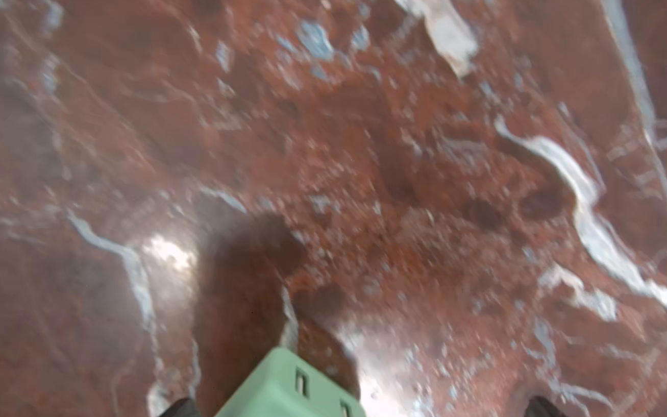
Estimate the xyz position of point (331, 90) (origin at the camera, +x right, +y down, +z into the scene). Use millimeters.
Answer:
(0, -33, 104)

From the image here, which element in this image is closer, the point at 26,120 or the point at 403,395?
the point at 26,120

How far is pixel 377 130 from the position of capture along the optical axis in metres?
0.106

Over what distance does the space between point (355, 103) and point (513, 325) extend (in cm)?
9.3

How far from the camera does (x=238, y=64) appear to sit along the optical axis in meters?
0.101

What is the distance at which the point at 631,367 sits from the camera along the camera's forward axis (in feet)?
0.417

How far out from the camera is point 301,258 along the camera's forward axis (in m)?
0.111

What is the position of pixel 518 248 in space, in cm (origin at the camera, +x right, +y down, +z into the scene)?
(6.5, 1.3, 11.5)

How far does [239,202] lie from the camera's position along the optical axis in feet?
0.350

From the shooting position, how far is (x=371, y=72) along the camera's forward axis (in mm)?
104

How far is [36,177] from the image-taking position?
102 millimetres

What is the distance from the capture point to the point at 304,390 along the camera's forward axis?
98 mm

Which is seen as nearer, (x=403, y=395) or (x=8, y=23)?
(x=8, y=23)

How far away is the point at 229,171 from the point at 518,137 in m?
0.093

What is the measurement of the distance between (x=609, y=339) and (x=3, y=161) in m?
0.207

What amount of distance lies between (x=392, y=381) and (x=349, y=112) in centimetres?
8.8

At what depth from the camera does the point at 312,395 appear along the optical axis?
9.8 cm

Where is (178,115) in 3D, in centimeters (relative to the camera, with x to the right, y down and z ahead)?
(-4.3, -2.4, 10.2)

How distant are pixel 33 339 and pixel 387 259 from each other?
0.357 feet

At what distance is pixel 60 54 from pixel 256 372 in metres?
0.096
